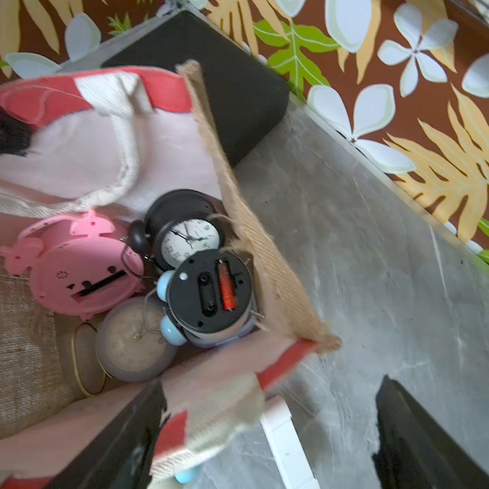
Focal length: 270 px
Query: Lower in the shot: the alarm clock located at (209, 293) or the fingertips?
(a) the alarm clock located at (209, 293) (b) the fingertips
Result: b
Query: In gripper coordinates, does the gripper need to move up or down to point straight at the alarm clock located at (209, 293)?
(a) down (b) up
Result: a
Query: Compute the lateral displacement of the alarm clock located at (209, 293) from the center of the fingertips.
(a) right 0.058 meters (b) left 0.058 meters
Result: b
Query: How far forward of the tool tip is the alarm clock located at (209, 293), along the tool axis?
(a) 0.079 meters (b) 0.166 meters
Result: b
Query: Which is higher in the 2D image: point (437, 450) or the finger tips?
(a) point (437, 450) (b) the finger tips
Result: b
